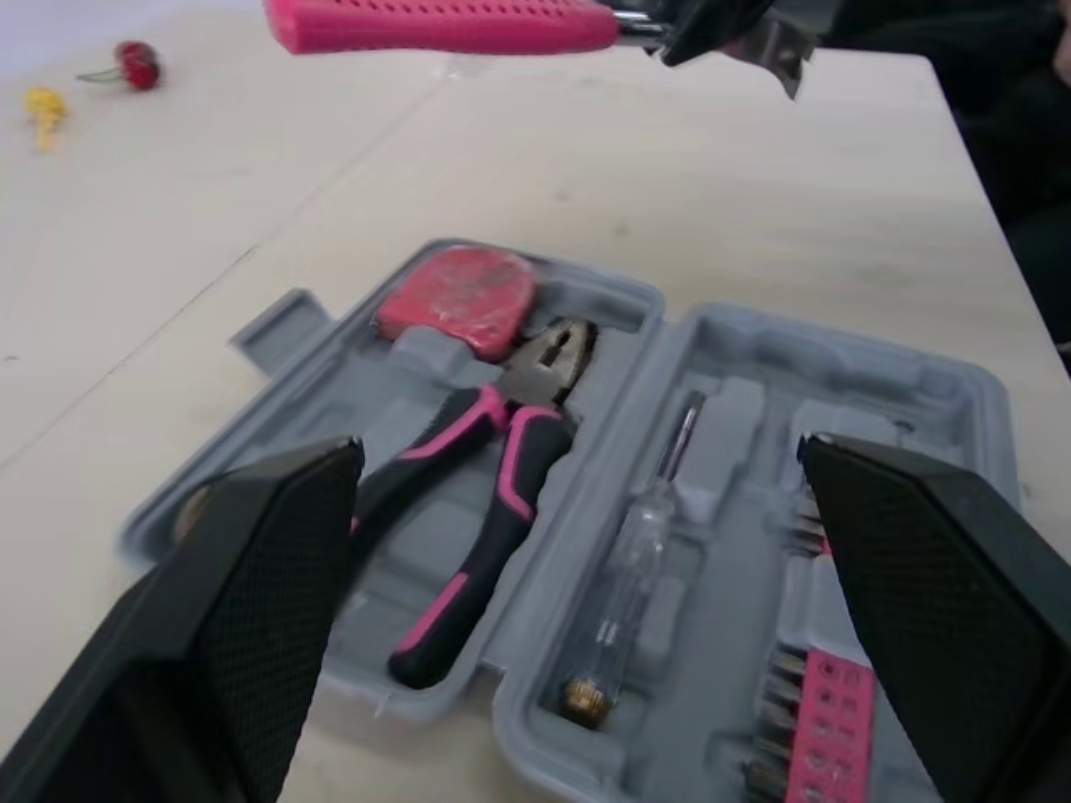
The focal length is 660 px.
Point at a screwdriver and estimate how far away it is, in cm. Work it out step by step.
Location: (630, 572)
Edges: (613, 549), (662, 566)
Span in the image = √((662 − 613)² + (566 − 549)²) = 52 px
Real span ≈ 1.5 cm
Distance = focal length × real span / span in the image = 660 × 1.5 / 52 = 19.0 cm
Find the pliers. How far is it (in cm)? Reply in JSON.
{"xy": [519, 405], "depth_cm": 23.7}
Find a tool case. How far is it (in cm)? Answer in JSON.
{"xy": [745, 606], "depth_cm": 18.7}
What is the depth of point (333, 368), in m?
0.26
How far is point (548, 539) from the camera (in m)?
0.19
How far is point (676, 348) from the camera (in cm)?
24.9
